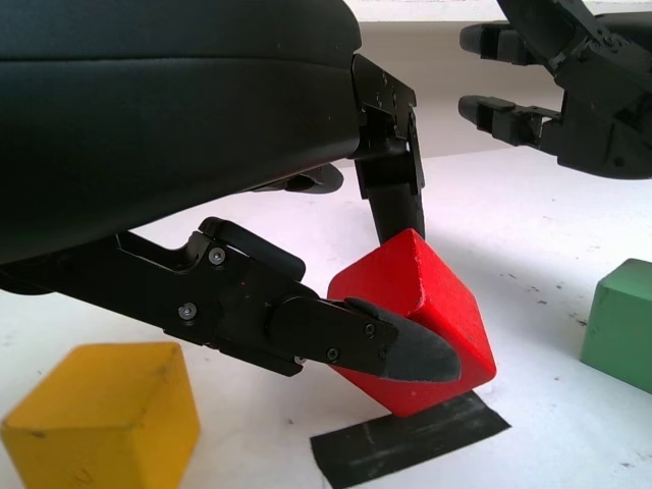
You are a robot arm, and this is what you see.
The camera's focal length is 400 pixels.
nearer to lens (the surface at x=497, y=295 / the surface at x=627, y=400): surface at x=627, y=400
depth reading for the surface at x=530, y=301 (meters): 0.27
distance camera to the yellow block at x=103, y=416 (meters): 0.13
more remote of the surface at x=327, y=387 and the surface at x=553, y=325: surface at x=553, y=325
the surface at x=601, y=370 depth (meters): 0.21
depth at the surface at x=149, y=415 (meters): 0.14
